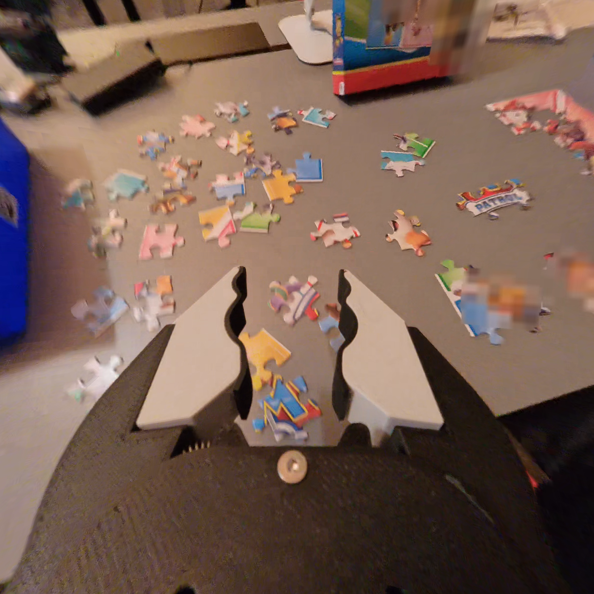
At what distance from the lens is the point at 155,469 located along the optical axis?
5.2cm

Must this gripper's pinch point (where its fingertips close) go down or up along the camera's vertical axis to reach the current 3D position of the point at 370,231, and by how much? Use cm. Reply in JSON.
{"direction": "up", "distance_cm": 5.4}

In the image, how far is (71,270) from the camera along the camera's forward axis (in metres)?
0.24

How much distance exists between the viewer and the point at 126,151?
31.7 centimetres

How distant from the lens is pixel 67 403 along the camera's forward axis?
193mm

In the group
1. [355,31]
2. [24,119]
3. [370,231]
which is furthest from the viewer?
[24,119]

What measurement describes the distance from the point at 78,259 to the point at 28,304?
0.06 meters

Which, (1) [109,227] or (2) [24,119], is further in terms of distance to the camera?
(2) [24,119]

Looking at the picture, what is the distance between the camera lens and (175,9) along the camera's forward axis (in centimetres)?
210.5

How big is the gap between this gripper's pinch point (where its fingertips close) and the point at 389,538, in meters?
0.12

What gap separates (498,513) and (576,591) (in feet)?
0.78

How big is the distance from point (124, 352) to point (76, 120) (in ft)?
1.17

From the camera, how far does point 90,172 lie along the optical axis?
30.1 cm

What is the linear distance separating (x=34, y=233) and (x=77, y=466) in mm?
329

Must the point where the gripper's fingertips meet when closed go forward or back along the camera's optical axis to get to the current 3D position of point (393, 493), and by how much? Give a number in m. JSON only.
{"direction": "back", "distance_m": 0.106}

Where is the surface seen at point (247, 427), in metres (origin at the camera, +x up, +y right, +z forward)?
(-0.098, -0.037, 0.187)

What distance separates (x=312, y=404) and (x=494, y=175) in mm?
328

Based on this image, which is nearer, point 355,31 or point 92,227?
point 92,227

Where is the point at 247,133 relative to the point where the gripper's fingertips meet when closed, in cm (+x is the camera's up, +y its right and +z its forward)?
(20.0, -6.6, 17.5)

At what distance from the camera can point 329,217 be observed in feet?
0.89

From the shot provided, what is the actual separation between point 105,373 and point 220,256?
0.453ft

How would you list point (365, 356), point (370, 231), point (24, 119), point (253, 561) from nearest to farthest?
point (253, 561)
point (365, 356)
point (370, 231)
point (24, 119)

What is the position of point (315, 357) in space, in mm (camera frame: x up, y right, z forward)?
(-50, 15, 208)

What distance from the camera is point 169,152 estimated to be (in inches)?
12.44

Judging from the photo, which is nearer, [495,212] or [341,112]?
[495,212]

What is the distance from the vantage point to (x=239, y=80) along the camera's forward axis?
380mm

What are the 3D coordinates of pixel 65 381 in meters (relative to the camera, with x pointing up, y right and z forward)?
(-0.068, -0.186, 0.200)
